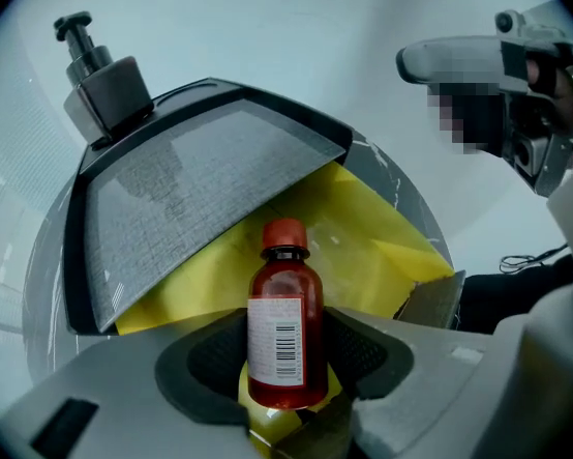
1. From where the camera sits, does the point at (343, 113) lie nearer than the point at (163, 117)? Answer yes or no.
No.
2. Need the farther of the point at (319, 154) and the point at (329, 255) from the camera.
The point at (329, 255).
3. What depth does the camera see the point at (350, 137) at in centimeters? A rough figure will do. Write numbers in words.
Ten centimetres.
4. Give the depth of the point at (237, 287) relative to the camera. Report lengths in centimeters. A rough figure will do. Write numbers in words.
Eleven centimetres.
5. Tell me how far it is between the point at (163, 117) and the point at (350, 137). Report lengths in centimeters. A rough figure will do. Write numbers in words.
Seventeen centimetres.
